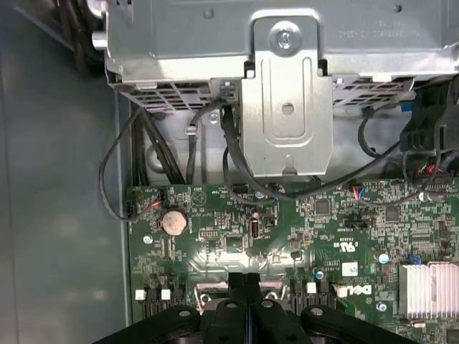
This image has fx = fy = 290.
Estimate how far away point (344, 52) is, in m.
0.151
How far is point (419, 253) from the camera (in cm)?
23.6
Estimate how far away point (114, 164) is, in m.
0.218
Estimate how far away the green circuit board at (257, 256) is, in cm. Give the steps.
Physical span ≈ 22.8 cm
Endpoints: (129, 248), (399, 266)
Span in the image = √((399 − 129)² + (266 − 248)²) = 271 px
Distance = focal length × physical span / span in the image = 290 × 22.8 / 271 = 24.4 cm
